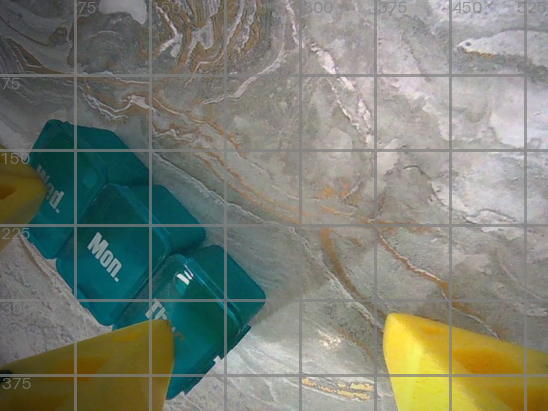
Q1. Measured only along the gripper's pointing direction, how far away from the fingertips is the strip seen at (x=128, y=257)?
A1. about 1.2 cm

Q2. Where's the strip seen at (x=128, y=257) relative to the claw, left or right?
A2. left

